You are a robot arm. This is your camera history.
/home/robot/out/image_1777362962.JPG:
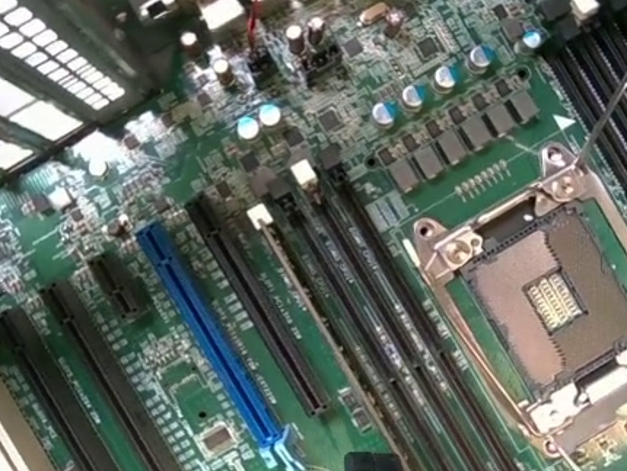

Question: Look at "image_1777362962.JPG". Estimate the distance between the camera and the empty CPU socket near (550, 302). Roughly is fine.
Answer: Approx. 214 millimetres

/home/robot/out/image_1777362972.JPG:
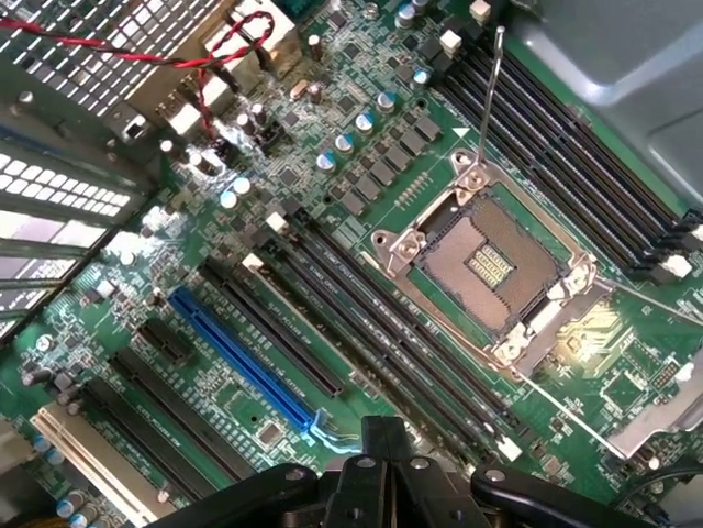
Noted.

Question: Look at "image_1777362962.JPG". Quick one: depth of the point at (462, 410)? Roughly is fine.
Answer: Approx. 213 millimetres

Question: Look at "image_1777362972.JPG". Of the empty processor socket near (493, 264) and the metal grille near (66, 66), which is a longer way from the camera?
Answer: The empty processor socket

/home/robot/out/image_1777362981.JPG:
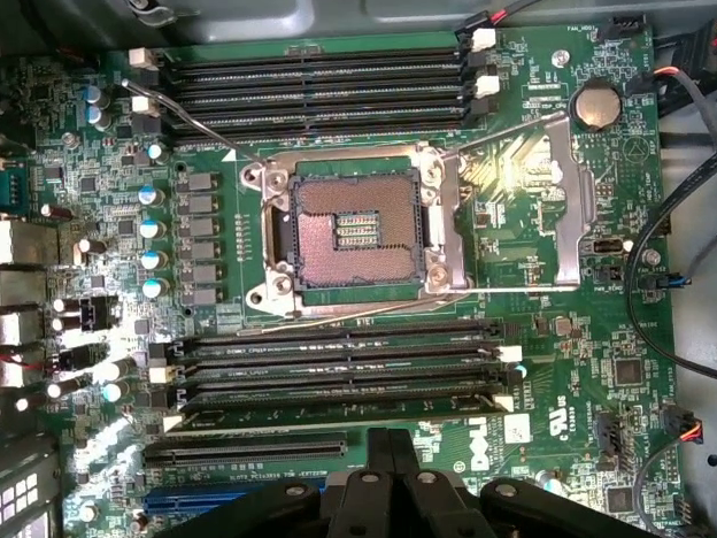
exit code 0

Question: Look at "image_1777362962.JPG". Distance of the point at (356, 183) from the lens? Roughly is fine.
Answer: Approx. 218 millimetres

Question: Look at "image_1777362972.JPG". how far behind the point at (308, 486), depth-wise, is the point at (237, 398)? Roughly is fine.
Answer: Approx. 118 millimetres

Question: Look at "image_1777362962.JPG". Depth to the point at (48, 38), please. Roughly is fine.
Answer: Approx. 155 millimetres

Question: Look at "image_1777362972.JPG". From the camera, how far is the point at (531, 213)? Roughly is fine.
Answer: Approx. 215 millimetres

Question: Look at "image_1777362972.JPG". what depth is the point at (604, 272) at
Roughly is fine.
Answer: Approx. 216 millimetres

